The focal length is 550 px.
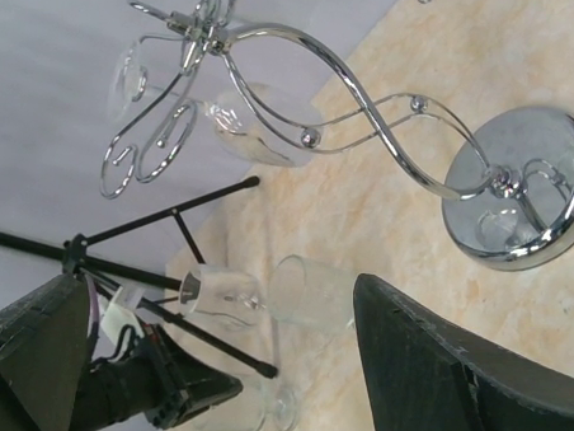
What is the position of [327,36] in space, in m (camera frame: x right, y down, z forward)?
(0.055, -0.255, 0.788)

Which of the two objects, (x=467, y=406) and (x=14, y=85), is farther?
(x=14, y=85)

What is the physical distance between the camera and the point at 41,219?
3.357ft

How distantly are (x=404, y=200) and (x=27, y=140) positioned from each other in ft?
2.038

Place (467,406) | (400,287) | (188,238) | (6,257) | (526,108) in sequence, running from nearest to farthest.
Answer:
(467,406) < (526,108) < (400,287) < (188,238) < (6,257)

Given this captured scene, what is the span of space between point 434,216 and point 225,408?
365 millimetres

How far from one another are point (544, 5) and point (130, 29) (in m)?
0.507

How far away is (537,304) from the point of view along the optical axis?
46.3cm

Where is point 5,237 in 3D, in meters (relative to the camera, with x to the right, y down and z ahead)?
(-0.384, 0.030, 0.713)

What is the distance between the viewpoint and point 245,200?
3.137ft

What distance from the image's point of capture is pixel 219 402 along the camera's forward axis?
59.7 cm

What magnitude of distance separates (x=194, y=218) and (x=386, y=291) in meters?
0.964

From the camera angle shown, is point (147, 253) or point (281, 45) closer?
point (281, 45)

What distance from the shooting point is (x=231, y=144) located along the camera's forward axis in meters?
0.467

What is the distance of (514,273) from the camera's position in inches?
19.20

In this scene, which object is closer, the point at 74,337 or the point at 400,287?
the point at 74,337

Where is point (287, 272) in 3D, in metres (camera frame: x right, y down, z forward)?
(-0.001, 0.059, 0.570)

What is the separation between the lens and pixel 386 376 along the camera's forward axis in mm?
121

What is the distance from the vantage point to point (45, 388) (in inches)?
4.29

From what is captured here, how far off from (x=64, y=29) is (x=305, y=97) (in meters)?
0.370

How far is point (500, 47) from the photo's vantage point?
1.892 ft

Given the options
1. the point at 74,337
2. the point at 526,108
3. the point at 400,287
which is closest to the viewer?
the point at 74,337

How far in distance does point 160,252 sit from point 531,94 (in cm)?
81.7
